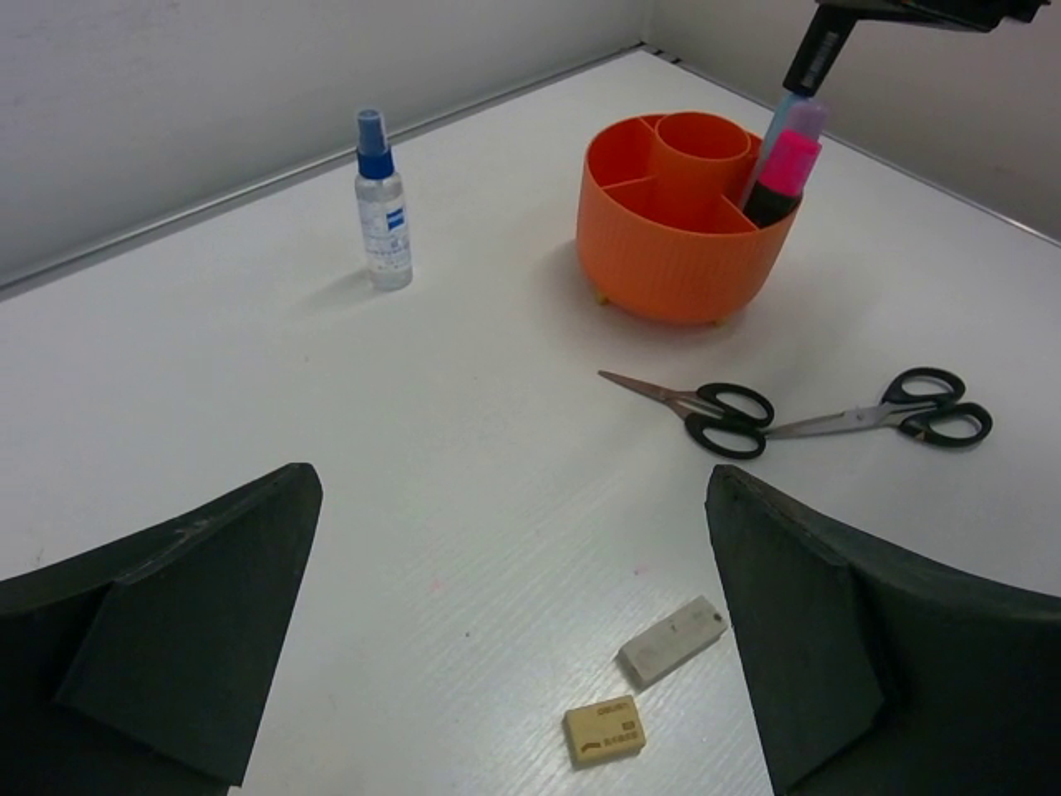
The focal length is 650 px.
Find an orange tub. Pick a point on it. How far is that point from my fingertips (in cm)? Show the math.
Where the fingertips would meet: pixel (509, 477), depth: about 14.9 cm
Orange tub: pixel (668, 247), depth: about 39.9 cm
Forward = object depth - fingertip depth = 39.9 - 14.9 = 25.0 cm
Right of the fingertips: about 8.8 cm
Down from the fingertips: about -11.4 cm
Total distance = sqrt(forward^2 + right^2 + down^2) = sqrt(25.0^2 + 8.8^2 + (-11.4)^2) = 28.9 cm
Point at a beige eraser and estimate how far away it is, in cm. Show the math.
Position in the image: (605, 730)
Edge pixels: (569, 740), (638, 722)
Apparent span = sqrt((638 - 569)^2 + (740 - 722)^2) = 71 px
Actual span: about 3.2 cm
Depth = focal length * actual span / apparent span = 650 * 3.2 / 71 = 29.3 cm
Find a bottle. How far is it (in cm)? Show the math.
Position in the image: (377, 186)
Edge pixels: (368, 109), (392, 289)
Apparent span = sqrt((392 - 368)^2 + (289 - 109)^2) = 182 px
Actual span: about 12.6 cm
Depth = focal length * actual span / apparent span = 650 * 12.6 / 182 = 45.0 cm
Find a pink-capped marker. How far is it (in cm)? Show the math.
Position in the image: (775, 198)
Edge pixels: (763, 172), (801, 191)
Apparent span = sqrt((801 - 763)^2 + (191 - 172)^2) = 42 px
Actual span: about 2.7 cm
Depth = focal length * actual span / apparent span = 650 * 2.7 / 42 = 41.8 cm
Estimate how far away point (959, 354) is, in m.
0.474
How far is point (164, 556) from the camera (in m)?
0.091
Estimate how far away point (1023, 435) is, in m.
0.427
